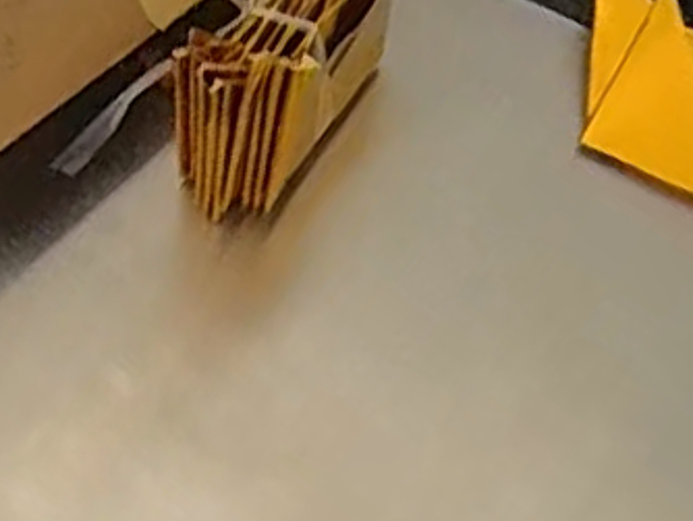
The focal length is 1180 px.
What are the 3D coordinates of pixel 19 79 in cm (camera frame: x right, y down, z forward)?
(-11.3, -6.2, 40.2)

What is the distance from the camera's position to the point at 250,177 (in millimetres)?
410

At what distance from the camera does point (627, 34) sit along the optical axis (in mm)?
474

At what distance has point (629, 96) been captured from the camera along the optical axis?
1.522ft

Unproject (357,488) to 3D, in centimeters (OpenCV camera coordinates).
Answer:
(0.4, 7.5, 38.3)

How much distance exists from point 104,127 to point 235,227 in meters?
0.066

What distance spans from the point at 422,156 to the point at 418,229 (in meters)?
0.034

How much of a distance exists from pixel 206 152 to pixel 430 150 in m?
0.100

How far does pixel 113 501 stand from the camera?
1.218 ft

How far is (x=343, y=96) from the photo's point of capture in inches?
17.66

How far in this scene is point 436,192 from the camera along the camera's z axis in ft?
1.490

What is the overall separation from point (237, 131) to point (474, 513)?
0.484 ft

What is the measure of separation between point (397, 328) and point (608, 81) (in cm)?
13.5

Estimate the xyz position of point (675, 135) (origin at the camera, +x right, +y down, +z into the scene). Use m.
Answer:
(0.126, -0.048, 0.460)

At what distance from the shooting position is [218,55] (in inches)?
15.08

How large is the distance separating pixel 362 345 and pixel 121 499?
10.1 cm

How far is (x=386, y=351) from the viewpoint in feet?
1.363

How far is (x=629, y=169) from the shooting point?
46.5 centimetres
